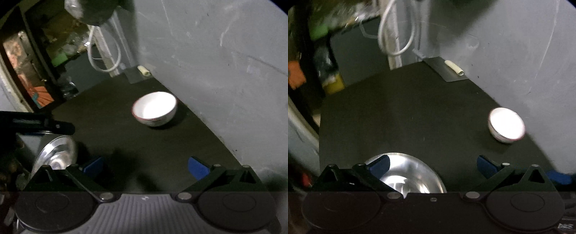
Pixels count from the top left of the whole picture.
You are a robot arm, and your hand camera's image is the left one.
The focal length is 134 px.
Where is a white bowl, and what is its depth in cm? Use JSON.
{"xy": [155, 109], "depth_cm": 25.6}
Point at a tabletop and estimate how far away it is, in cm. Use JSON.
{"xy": [111, 126], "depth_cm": 30.4}
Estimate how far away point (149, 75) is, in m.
0.443
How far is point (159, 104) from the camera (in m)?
0.260
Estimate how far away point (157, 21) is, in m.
0.204
